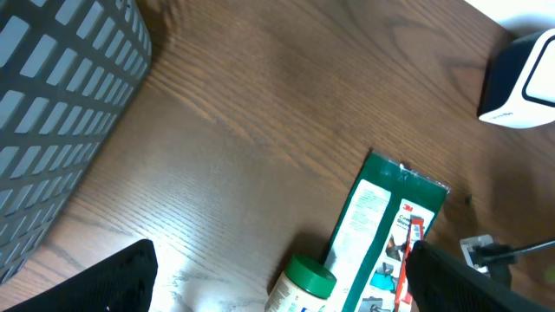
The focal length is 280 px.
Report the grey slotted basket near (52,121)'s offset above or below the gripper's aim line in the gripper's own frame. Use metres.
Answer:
Up by 0.003 m
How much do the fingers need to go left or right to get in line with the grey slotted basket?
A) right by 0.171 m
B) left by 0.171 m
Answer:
B
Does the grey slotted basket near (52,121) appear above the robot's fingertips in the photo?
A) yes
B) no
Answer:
A
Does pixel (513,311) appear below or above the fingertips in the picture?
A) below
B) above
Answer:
A
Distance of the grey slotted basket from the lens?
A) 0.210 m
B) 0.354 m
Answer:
A
